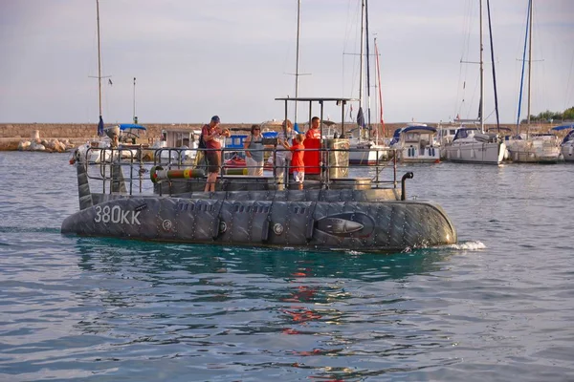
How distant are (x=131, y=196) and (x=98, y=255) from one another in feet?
7.79

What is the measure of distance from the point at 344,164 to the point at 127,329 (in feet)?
30.8

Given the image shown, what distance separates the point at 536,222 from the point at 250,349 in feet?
53.3

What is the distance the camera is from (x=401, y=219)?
56.4ft

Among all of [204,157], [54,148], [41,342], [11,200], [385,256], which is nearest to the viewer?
[41,342]

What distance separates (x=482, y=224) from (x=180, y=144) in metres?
35.8

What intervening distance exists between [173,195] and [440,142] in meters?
51.3

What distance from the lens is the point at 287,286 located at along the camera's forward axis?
47.6 ft

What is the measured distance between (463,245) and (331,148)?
338cm

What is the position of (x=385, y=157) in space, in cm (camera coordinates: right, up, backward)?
(655, 227, -6044)

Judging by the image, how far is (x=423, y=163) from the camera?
6197 cm

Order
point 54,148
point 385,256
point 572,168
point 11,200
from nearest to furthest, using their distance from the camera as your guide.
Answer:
point 385,256 → point 11,200 → point 572,168 → point 54,148

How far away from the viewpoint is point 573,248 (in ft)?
63.1

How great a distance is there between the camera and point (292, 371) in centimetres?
974

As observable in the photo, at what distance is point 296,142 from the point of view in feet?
62.0

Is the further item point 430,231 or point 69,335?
point 430,231

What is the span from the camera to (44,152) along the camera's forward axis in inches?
3093

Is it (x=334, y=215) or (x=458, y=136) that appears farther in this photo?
(x=458, y=136)

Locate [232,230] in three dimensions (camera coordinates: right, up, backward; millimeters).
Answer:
(-1078, -792, -18047)

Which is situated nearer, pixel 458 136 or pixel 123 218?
pixel 123 218

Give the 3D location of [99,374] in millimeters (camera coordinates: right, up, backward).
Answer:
(-1988, -1948, -9570)

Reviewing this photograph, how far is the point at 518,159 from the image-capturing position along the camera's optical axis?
62500 millimetres

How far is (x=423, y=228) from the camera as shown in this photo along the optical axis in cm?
1727
